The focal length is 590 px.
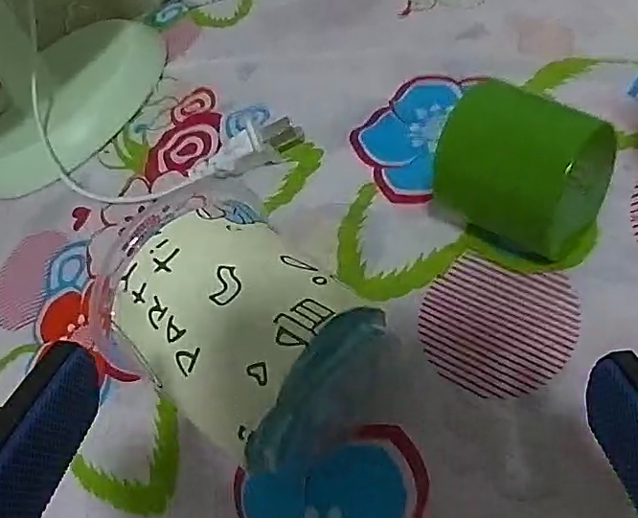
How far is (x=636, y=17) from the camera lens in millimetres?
247

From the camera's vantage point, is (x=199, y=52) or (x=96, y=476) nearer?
(x=96, y=476)

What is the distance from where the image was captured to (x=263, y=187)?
0.268 metres

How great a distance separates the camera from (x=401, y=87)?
27.6 cm

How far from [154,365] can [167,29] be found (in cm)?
32.6

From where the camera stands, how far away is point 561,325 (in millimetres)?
181

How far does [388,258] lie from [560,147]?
0.263 feet

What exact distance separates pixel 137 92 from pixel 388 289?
0.752ft

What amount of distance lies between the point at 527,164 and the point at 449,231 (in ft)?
0.173

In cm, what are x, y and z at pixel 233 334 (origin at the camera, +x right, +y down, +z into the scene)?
(-2.2, 1.9, 14.8)

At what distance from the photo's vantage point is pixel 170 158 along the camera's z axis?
0.310 meters

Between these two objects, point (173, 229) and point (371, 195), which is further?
point (371, 195)

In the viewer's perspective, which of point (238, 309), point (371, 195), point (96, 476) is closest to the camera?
point (238, 309)

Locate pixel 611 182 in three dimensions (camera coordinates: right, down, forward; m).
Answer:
(0.111, -0.027, 0.203)

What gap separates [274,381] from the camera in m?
0.140

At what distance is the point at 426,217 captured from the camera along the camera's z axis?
0.225 meters

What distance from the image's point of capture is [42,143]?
334 millimetres

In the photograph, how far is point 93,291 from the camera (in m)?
0.269

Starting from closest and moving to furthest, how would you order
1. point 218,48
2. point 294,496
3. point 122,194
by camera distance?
point 294,496
point 122,194
point 218,48

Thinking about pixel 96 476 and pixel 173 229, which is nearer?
pixel 173 229

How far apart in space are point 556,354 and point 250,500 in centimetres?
11.0

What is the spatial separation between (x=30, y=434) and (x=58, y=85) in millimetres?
343

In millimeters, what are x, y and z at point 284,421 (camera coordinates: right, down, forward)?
(-9, 42, 146)
